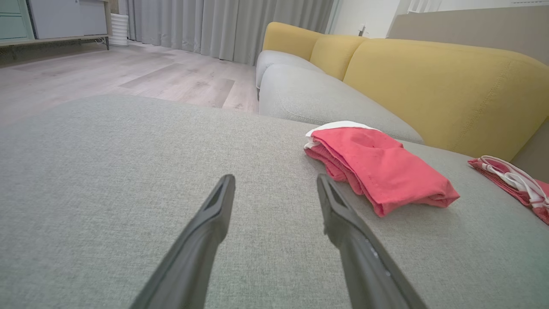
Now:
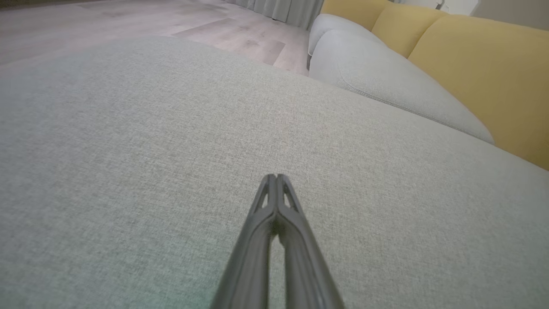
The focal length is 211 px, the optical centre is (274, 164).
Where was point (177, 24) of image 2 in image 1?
[123, 75]
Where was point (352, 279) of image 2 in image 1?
[280, 286]
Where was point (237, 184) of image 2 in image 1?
[172, 224]
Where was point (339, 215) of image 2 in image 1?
[268, 233]
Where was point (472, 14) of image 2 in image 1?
[388, 36]
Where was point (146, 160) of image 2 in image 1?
[83, 219]
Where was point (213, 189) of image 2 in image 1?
[149, 233]
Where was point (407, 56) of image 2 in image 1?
[342, 78]
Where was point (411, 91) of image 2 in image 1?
[344, 109]
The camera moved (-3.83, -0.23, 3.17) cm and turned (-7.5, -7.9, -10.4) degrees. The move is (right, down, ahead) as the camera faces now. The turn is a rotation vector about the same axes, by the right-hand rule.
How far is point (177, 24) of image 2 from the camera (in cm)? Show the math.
In image 1: (123, 75)
Lens distortion: small
Corrected for the turn = (123, 75) rotated by (7.5, 7.9, 10.4) degrees = (174, 26)
Disparity in x = 174 - 177 = -3 px, too small to triangulate
Depth: about 162.4 cm
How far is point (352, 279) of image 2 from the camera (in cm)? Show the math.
In image 1: (280, 286)
Lens distortion: small
Corrected for the turn = (280, 286) rotated by (7.5, 7.9, 10.4) degrees = (289, 254)
Disparity in x = 289 - 352 = -63 px
Pixels from centre = 289 - 274 = 15 px
Depth = (focal length * move right - pixels from centre * move ahead) / disparity = (211 * (-3.83) - 15 * 3.17) / (-63) = (-808.13 - 47.55) / (-63) = -855.68 / (-63) = 13.6 cm
